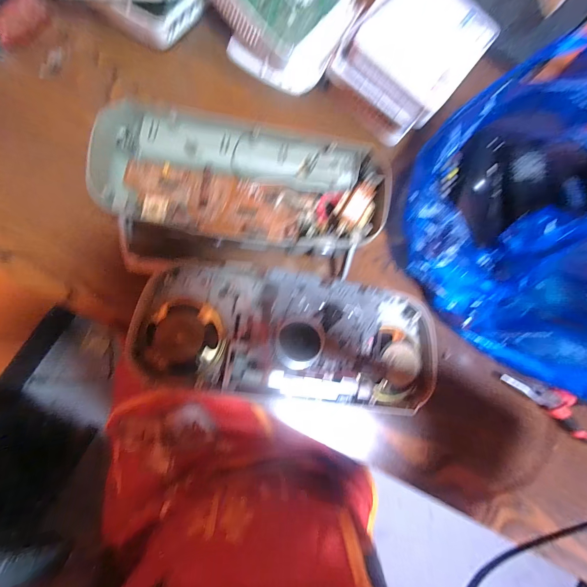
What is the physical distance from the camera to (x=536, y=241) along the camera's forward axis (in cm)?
29.5

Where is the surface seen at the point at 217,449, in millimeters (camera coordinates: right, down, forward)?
(-97, 199, 359)

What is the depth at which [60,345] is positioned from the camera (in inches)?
34.48

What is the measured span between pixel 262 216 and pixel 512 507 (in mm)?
407

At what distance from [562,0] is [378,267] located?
40.4 cm

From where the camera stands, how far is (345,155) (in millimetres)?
307

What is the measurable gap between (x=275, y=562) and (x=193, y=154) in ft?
1.171

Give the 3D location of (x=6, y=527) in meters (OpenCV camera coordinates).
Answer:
(-0.682, 0.556, 0.671)

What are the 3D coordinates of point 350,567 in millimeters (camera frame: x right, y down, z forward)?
(41, 197, 203)

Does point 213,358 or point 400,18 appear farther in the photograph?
point 400,18

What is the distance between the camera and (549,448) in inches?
12.45

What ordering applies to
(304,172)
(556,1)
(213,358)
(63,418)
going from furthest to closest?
(63,418), (556,1), (304,172), (213,358)

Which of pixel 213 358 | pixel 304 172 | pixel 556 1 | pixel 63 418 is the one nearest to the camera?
pixel 213 358

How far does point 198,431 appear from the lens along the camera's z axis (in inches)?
15.12

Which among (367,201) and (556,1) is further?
(556,1)

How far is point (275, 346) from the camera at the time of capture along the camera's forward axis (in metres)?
0.240

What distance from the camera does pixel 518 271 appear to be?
0.990 feet

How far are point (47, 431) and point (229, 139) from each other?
38.51 inches

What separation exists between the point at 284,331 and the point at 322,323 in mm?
36

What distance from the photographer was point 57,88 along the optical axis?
1.008ft

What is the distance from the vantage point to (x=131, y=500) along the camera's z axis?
0.361 metres

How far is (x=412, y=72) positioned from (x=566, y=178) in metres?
0.234

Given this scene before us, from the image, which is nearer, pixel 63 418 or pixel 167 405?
pixel 167 405
